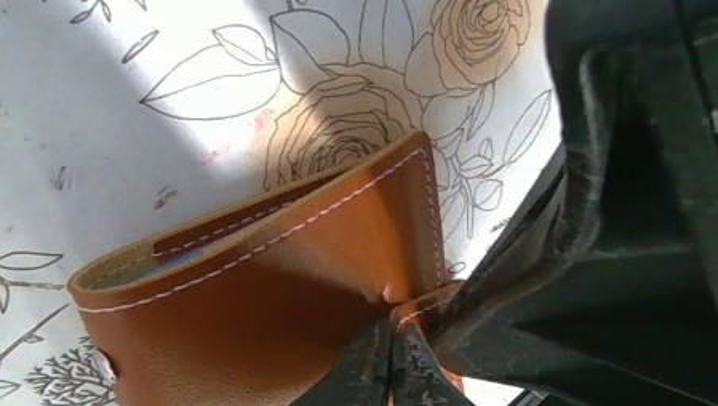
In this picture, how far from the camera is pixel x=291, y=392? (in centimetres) 14.4cm
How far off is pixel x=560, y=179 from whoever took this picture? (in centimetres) 11.5cm
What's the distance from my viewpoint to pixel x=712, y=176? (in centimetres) 6.6cm
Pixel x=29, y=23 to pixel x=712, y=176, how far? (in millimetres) 100mm
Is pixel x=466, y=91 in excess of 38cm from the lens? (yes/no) no
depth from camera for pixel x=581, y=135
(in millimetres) 70mm
